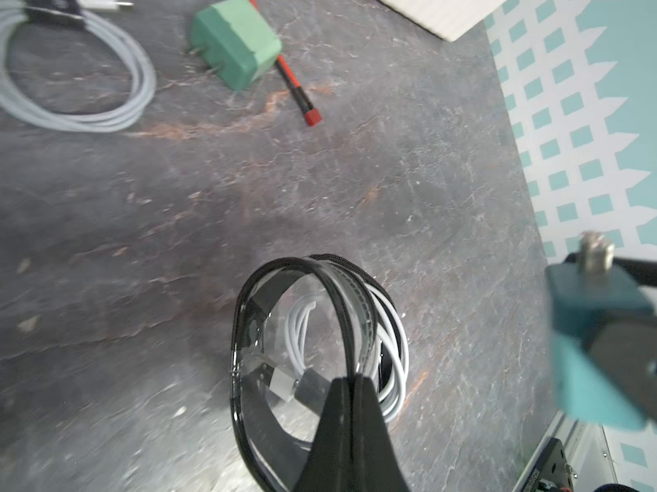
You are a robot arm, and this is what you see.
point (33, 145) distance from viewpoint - 14.2 centimetres
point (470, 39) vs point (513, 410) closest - point (513, 410)
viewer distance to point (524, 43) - 52.1 centimetres
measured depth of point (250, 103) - 21.0 centimetres
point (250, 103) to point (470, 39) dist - 48.6 centimetres
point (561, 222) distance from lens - 50.2 centimetres
